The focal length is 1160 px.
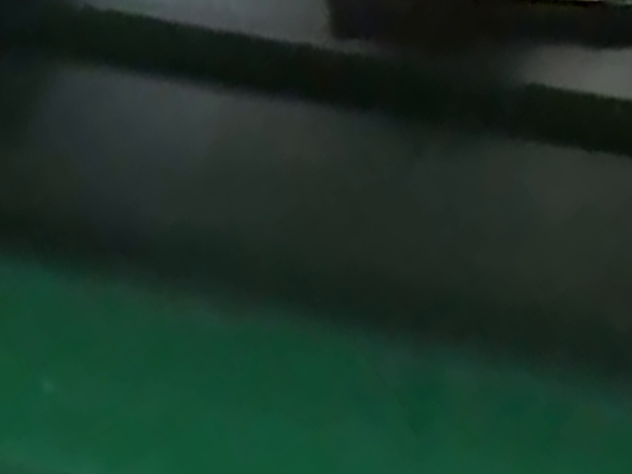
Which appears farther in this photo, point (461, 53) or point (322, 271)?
point (461, 53)

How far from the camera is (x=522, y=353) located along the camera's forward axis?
0.630 metres

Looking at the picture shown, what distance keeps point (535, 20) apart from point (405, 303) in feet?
0.819

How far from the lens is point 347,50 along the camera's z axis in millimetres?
720

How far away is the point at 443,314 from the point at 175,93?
0.188m

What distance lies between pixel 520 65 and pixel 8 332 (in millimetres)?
397

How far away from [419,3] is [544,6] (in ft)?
0.267

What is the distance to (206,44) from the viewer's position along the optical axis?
2.237ft

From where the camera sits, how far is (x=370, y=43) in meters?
0.728

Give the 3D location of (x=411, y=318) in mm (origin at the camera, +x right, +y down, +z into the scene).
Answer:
(49, 42, 603)

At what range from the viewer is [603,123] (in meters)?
0.685

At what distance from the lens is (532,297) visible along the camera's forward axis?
64.0 centimetres

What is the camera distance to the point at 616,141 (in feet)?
2.222

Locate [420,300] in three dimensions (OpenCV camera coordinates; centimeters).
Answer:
(5.4, 3.3, 61.2)

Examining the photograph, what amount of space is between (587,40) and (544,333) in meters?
0.223

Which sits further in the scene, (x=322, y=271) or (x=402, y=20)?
(x=402, y=20)

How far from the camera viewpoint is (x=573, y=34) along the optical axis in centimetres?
75.7

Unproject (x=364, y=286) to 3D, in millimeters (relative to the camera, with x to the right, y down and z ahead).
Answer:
(24, 25, 594)

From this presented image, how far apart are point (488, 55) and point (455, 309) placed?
20.0 cm

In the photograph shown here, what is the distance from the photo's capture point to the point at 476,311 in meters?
0.624
